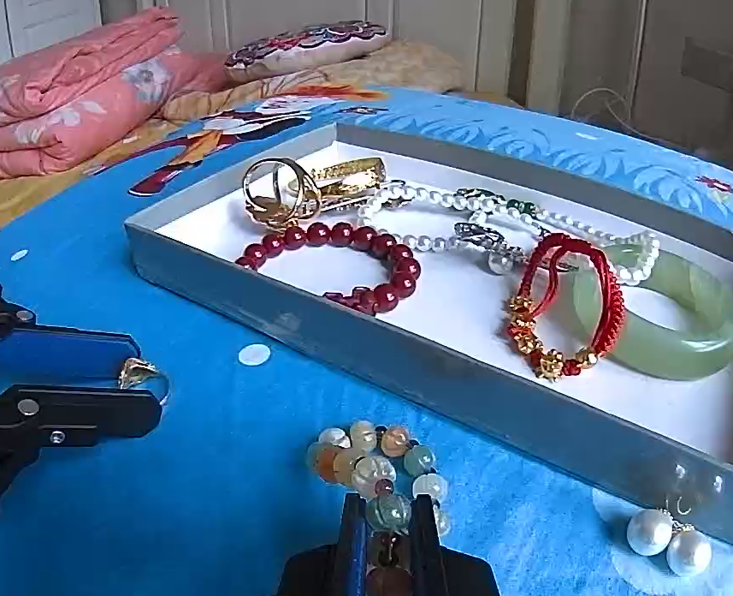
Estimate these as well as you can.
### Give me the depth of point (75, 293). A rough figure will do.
10 inches

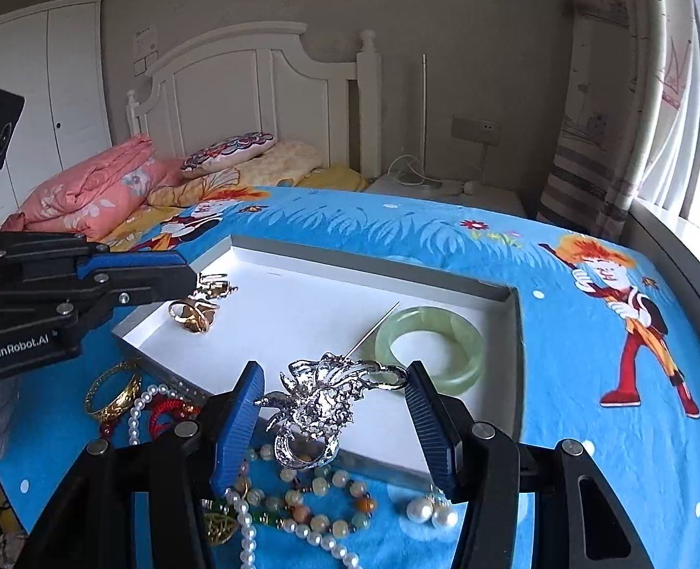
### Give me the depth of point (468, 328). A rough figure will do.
8 inches

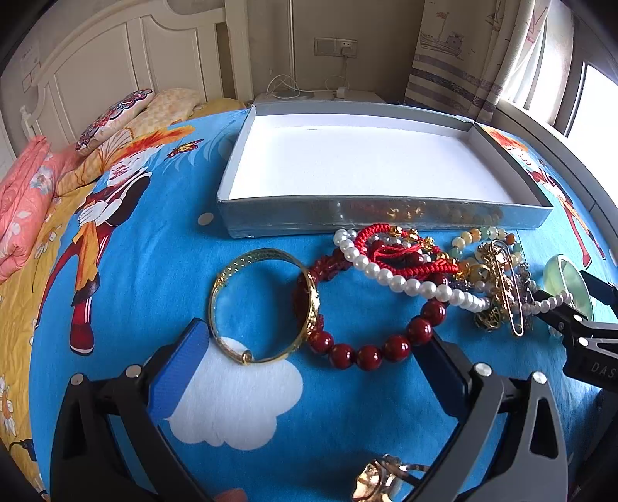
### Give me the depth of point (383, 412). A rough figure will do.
3 inches

